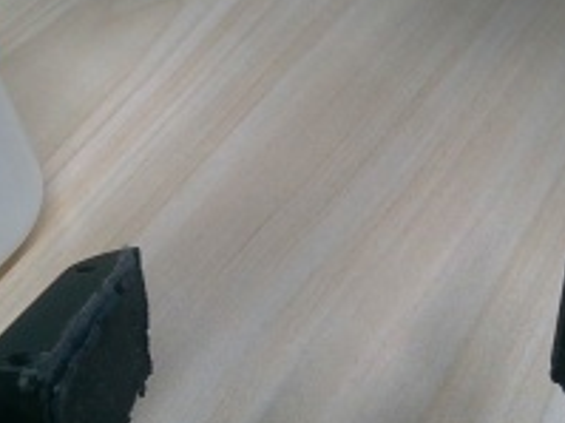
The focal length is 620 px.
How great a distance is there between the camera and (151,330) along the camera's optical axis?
148mm

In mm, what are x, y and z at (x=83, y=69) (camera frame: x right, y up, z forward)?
(-61, 43, 194)

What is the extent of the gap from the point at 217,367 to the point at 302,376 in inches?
0.79

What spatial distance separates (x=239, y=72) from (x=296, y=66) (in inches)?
0.68

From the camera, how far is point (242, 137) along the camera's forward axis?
0.18 meters

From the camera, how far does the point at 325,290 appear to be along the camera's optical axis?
0.500 feet

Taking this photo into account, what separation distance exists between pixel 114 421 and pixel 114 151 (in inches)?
4.30

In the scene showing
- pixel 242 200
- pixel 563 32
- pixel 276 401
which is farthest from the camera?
pixel 563 32

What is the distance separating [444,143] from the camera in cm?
17.5

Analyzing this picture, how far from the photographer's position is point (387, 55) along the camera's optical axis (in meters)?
0.19

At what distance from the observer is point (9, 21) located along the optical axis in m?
0.21

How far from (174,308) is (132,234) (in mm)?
25

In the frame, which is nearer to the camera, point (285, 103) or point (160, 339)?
point (160, 339)

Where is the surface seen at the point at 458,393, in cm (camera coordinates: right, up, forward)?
(4.0, -4.2, 13.8)

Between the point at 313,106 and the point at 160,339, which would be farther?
the point at 313,106

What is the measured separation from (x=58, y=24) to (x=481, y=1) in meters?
0.14

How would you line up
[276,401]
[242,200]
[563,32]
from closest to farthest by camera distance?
1. [276,401]
2. [242,200]
3. [563,32]

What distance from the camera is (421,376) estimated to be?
0.14 meters

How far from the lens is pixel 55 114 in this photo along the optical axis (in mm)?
184

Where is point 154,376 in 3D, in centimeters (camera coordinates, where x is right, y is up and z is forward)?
(-3.0, -3.9, 14.3)

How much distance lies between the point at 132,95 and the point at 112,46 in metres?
0.02

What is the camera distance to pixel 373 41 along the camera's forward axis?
0.20 meters

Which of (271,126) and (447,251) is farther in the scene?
(271,126)
